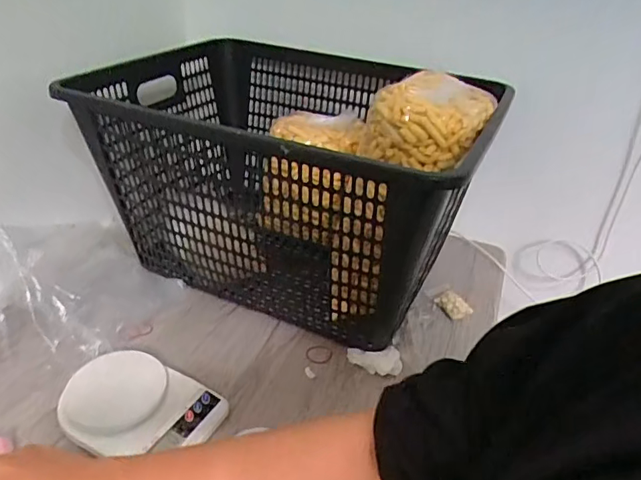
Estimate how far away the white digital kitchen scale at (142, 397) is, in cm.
57.6
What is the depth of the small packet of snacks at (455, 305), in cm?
78.9
